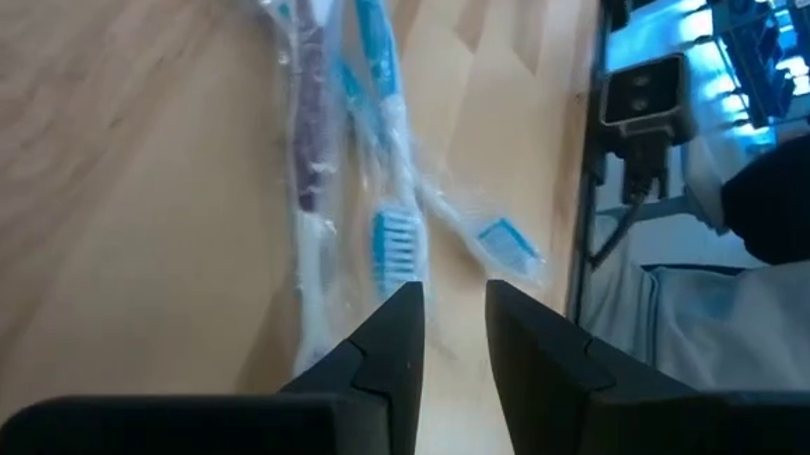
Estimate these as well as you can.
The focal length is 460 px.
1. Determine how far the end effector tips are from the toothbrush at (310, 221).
Straight-line range from the fingertips to the toothbrush at (310, 221): 43 mm.
